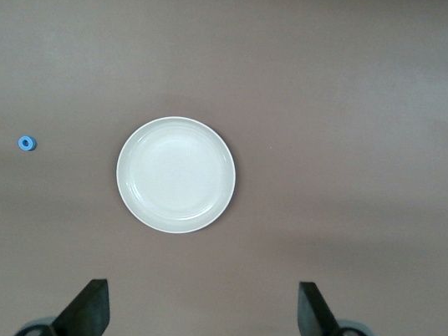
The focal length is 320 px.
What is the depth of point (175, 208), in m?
0.567
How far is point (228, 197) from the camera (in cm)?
54.8
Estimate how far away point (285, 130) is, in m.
0.548
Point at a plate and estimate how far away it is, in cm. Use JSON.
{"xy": [176, 165], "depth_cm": 55.4}
